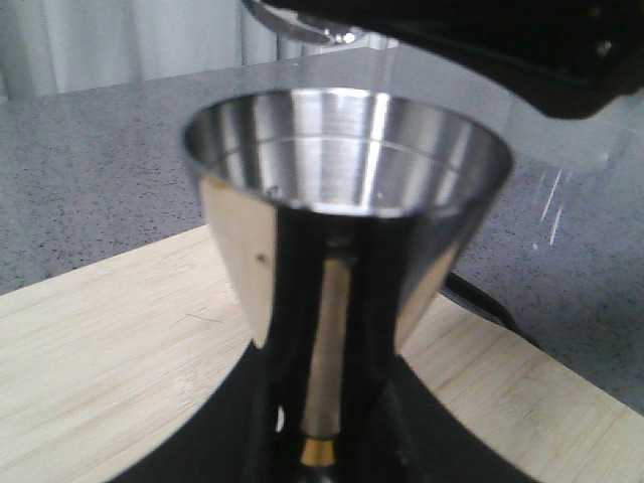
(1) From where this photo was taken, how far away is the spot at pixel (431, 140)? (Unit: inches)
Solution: 3.8 inches
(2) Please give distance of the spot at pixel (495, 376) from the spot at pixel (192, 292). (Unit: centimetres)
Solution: 16.1 centimetres
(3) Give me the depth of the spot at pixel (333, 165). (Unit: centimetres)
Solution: 10.0 centimetres
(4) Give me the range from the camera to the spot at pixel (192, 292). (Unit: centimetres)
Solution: 27.2 centimetres
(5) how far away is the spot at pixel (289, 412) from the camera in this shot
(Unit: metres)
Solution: 0.078 metres
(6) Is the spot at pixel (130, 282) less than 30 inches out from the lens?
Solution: yes
